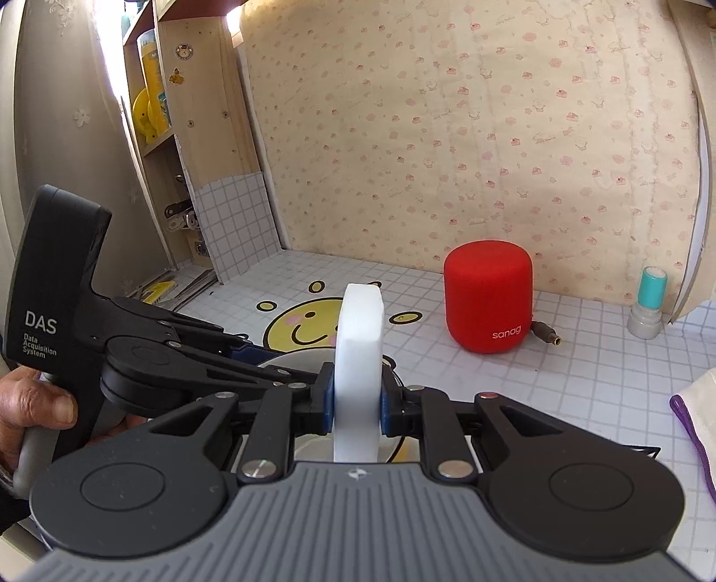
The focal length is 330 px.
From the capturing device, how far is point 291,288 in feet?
1.49

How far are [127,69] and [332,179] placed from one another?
1.683ft

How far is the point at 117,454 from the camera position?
0.05 m

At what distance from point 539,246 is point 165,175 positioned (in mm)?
672

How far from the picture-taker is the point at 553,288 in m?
0.33

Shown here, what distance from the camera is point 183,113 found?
0.40m

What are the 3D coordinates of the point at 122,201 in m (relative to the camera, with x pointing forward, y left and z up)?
(0.517, 0.461, 0.176)

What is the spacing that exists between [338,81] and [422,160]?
0.15 m

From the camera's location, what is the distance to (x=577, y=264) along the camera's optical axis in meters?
0.30

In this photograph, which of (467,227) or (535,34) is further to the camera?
(467,227)

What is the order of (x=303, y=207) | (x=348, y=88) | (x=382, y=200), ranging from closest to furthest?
(x=348, y=88) → (x=382, y=200) → (x=303, y=207)

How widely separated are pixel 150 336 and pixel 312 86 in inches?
14.83

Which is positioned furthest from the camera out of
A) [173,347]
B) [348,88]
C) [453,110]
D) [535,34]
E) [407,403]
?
[348,88]

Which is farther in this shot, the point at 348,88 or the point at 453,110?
the point at 348,88

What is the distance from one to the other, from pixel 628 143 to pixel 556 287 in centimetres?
18.0

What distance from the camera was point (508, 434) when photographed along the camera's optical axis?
6.5cm

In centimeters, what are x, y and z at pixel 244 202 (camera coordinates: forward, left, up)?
(51.6, 18.9, 14.7)

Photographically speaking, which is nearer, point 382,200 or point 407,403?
point 407,403

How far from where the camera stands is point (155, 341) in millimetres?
145

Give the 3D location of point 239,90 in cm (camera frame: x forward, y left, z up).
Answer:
(45.7, 19.9, 33.5)

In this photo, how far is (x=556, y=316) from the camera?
29.7 cm

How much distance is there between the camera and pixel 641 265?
25.0cm

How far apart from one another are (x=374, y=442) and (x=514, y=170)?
0.30 metres
